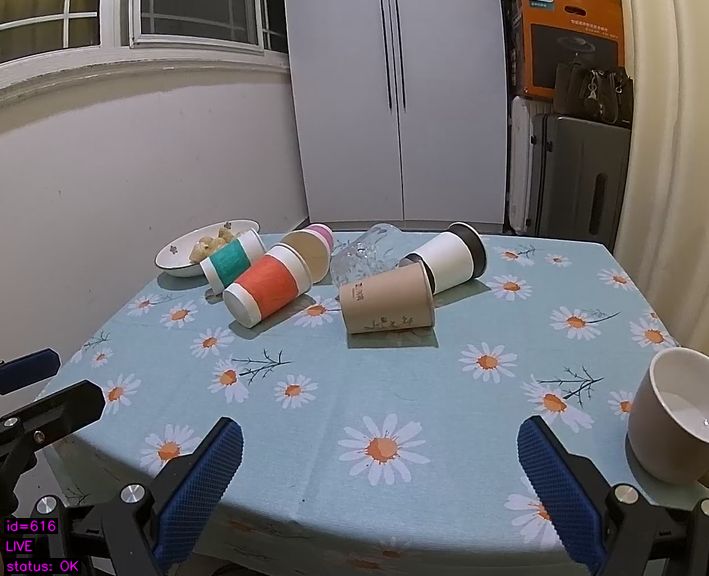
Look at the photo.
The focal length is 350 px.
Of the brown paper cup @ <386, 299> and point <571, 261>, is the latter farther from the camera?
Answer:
yes
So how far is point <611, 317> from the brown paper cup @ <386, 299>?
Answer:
about 27.7 cm
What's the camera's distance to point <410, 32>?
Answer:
about 127.3 cm
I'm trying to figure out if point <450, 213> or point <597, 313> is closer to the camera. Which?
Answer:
point <597, 313>
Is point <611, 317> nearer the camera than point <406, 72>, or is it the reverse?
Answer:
point <611, 317>
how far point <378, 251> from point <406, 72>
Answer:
about 137.3 cm
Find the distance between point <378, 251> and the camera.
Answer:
about 40.8 cm
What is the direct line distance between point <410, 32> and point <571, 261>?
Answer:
about 138.8 cm
